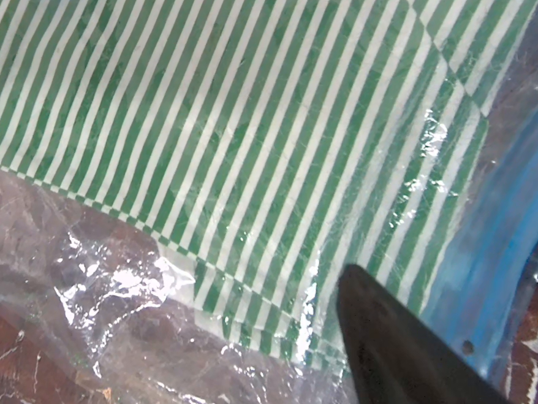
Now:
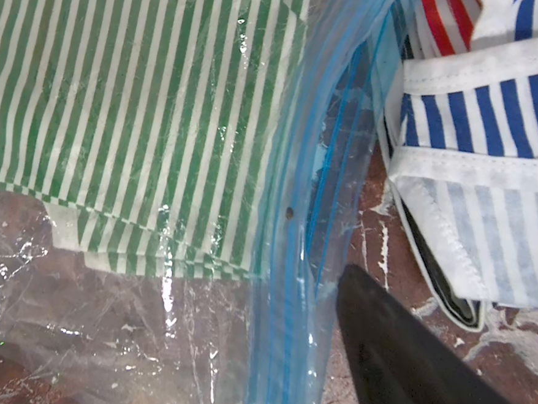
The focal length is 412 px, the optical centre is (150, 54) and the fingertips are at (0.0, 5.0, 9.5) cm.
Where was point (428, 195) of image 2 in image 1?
out of view
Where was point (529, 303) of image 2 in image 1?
out of view
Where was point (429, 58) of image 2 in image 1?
out of view
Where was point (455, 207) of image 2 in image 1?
out of view
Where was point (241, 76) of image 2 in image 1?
[403, 162]
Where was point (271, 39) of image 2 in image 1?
[447, 129]
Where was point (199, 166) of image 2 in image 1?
[337, 249]
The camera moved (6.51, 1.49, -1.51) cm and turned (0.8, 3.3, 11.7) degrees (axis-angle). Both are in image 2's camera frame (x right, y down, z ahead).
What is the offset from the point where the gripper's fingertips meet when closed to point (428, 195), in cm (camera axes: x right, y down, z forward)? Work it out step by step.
In image 1: out of view, so can't triangulate
Estimated depth ≈ 17.2 cm
Right of the camera ≈ 11.6 cm
Down from the camera ≈ 5.5 cm
Offset = (right, down, depth) - fingertips = (11.6, 5.5, 17.2) - (0.0, 5.0, 9.5) = (11.6, 0.5, 7.7) cm
If I closed now, would that point be between the fingertips? no
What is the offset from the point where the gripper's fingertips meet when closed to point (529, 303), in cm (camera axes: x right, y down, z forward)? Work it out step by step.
In image 1: out of view, so can't triangulate
Estimated depth ≈ 15.7 cm
Right of the camera ≈ 14.5 cm
Down from the camera ≈ 8.9 cm
Offset = (right, down, depth) - fingertips = (14.5, 8.9, 15.7) - (0.0, 5.0, 9.5) = (14.5, 3.9, 6.2) cm
If I closed now, would that point be between the fingertips? no
